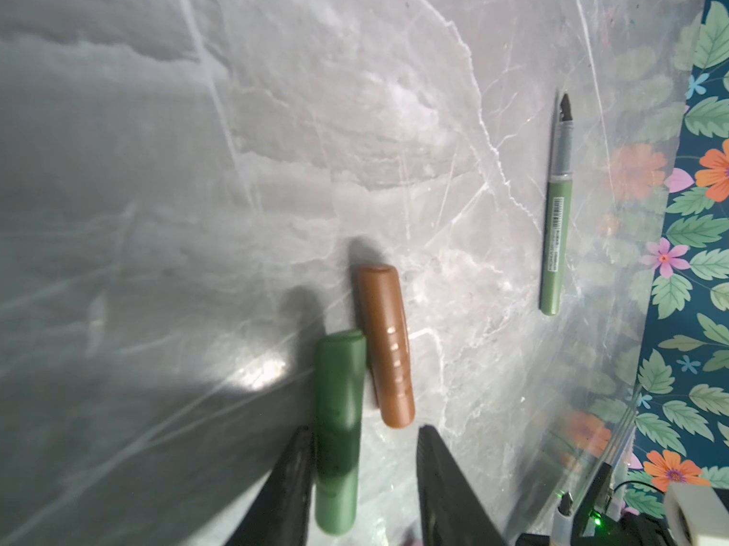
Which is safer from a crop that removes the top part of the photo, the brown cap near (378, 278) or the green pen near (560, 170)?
the brown cap

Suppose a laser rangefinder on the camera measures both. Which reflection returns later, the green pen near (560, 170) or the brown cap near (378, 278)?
the green pen

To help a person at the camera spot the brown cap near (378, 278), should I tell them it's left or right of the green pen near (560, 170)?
left

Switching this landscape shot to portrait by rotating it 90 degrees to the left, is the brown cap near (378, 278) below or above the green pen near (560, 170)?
below

